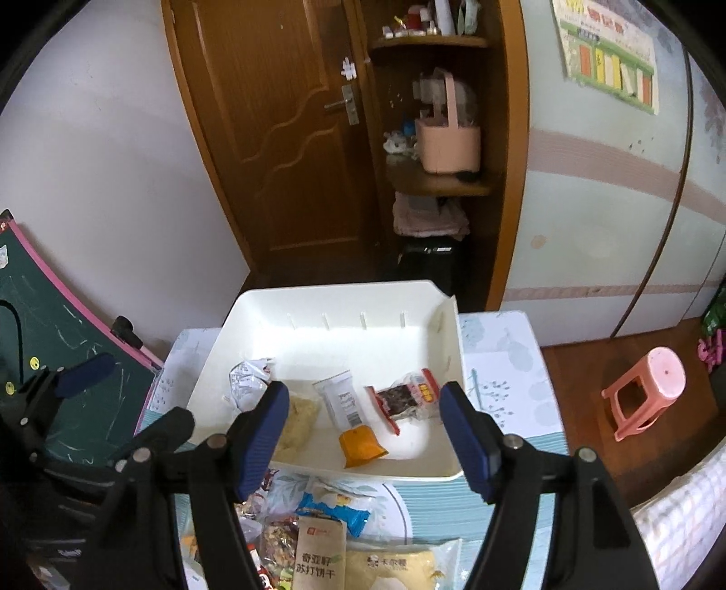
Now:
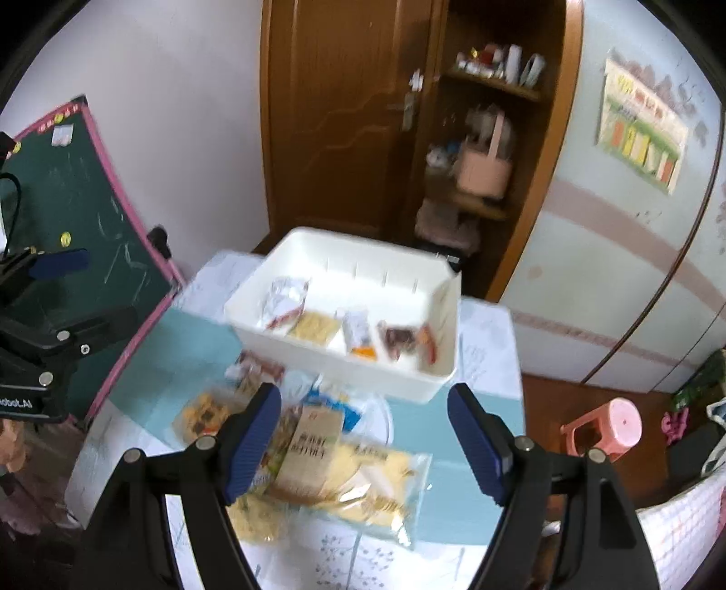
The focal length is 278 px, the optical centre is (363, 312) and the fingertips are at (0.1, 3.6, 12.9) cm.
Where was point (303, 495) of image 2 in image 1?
out of view
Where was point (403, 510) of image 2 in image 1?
out of view
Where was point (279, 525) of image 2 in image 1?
out of view
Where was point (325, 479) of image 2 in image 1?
out of view
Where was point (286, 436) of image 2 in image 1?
[288, 556]
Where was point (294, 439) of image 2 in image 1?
[297, 559]
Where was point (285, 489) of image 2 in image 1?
out of view
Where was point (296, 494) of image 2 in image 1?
out of view
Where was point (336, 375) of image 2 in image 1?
[328, 475]
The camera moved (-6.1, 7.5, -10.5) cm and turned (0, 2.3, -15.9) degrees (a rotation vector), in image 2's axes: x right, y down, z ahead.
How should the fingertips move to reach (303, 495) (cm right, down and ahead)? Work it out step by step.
Match in image 1: out of view, so can't triangulate
Depth by eye ≈ 24.4 cm
Right of the camera ≈ -6.4 cm
Down from the camera ≈ 19.5 cm
Offset = (right, down, depth) - fingertips = (-6.4, 19.5, 24.4) - (0.1, 3.6, 12.9) = (-6.5, 15.9, 11.5) cm
Between the fingers? no
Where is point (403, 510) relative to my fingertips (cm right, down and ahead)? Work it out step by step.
Match in image 1: out of view, so can't triangulate
Depth by eye ≈ 23.5 cm
Right of the camera ≈ 4.2 cm
Down from the camera ≈ 20.7 cm
Offset = (right, down, depth) - fingertips = (4.2, 20.7, 23.5) - (0.1, 3.6, 12.9) = (4.1, 17.1, 10.6) cm
Between the fingers? no
